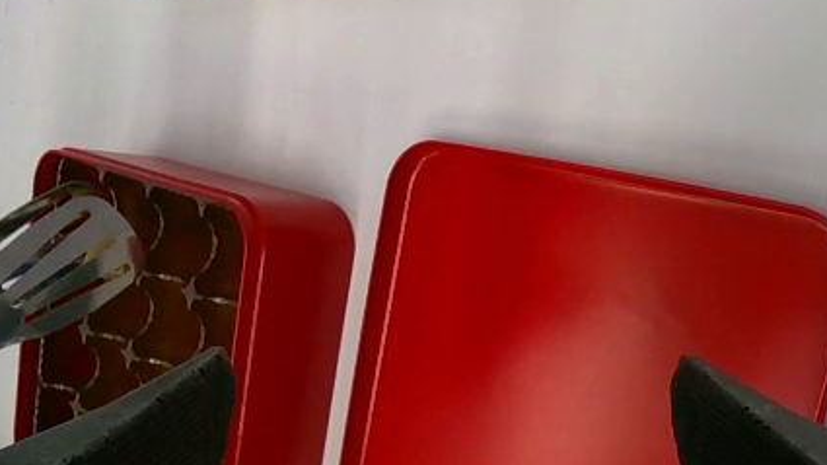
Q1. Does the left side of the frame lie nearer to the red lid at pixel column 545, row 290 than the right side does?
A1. no

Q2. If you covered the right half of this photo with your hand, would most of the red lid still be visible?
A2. no

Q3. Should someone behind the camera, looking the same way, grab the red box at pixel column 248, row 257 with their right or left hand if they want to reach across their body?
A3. right

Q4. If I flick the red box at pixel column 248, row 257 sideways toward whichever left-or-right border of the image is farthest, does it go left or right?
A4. right

